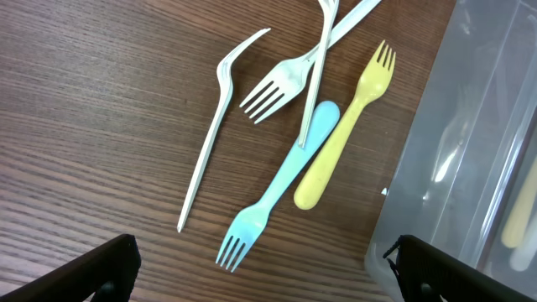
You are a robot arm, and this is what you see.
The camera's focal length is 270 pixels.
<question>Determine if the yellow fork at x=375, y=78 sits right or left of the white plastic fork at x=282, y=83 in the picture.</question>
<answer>right</answer>
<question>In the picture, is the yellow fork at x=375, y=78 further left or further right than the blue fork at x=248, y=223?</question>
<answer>right</answer>
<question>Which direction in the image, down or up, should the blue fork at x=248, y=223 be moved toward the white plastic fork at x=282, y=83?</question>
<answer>up</answer>
